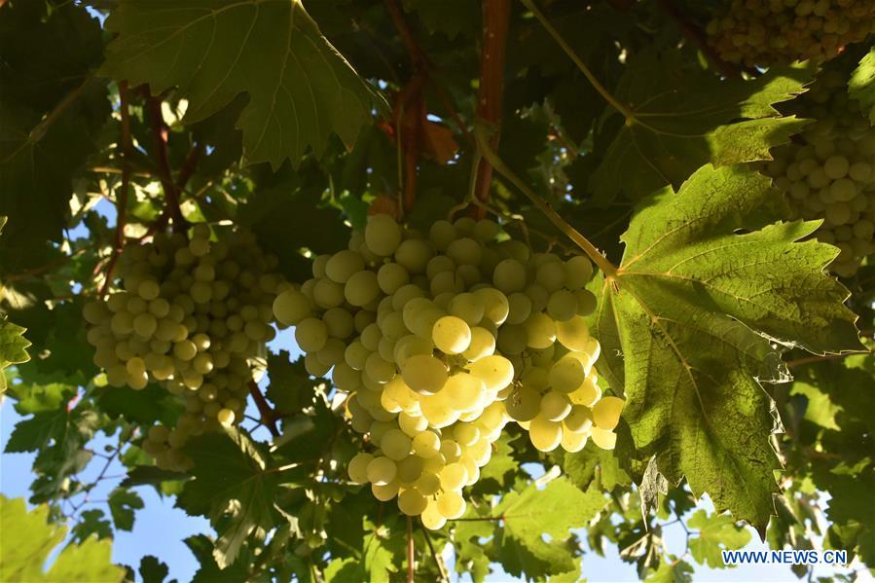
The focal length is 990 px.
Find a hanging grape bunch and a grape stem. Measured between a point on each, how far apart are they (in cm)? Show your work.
Hanging grape bunch: pixel (449, 354), depth ≈ 44.2 cm
Grape stem: pixel (124, 188), depth ≈ 73.1 cm
Gap in the image plane ≈ 26.0 cm
Depth gap = 73.1 − 44.2 = 28.9 cm
Distance = √(gap in the image plane² + depth gap²) = √(26.0² + 28.9²) = 38.9 cm
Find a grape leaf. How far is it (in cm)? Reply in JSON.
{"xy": [715, 329], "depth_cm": 47.3}
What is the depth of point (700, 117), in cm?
54.4
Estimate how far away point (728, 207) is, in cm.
47.5
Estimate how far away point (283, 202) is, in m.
0.718
